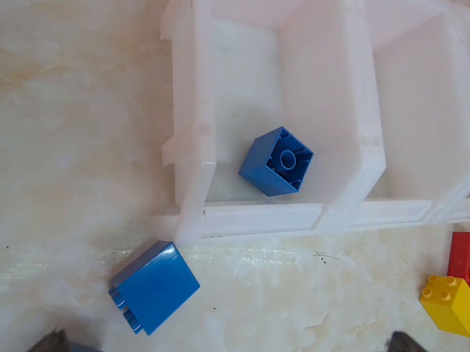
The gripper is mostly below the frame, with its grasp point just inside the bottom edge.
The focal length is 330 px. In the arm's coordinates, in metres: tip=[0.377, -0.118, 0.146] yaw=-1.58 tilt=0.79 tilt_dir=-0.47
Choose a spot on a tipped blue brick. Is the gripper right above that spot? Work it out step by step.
Tipped blue brick: pixel (155, 287)
Spot straight below the gripper: (148, 296)
Gap right in the picture ≈ 0.004 m
Gap up in the picture ≈ 0.004 m
Picture right, in the arm's axes = (cos(yaw), sin(yaw)) = (cos(-1.58), sin(-1.58)) = (-0.009, -1.000)
Picture up, in the arm's axes = (-sin(yaw), cos(yaw)) = (1.000, -0.009)
Move = gap right × picture right + gap up × picture up = 0.004 × (-0.009, -1.000) + 0.004 × (1.000, -0.009) = (0.004, -0.004) m
Target = tip + move = (0.377, -0.118) + (0.004, -0.004) = (0.381, -0.122) m
Distance to move = √(0.004² + (-0.004)²) = 0.006 m
Lined up (within 0.02 m)? 0.006 < 0.02, so yes
